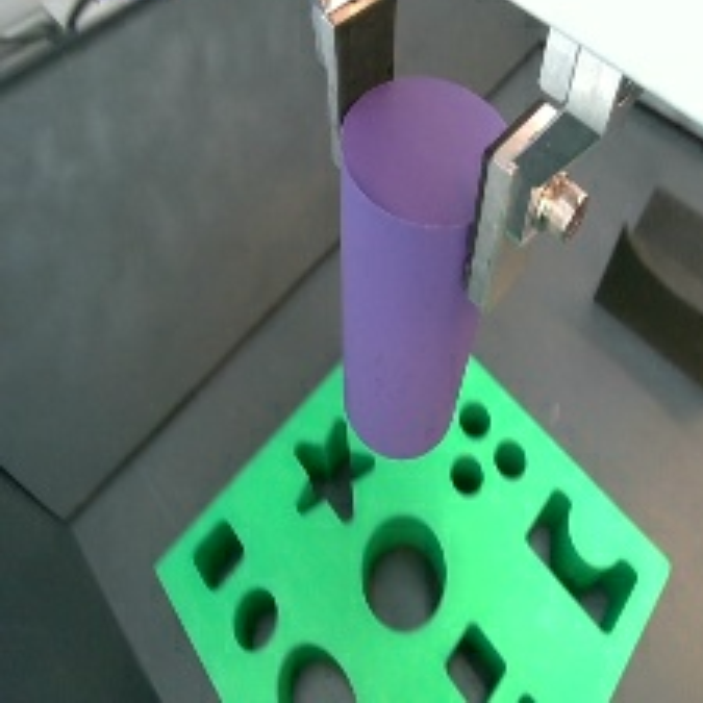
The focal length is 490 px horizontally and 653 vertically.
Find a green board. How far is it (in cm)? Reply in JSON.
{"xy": [595, 642], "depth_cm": 28.3}
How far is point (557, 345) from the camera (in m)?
0.431
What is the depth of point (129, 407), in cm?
38.3
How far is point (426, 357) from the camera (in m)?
0.162
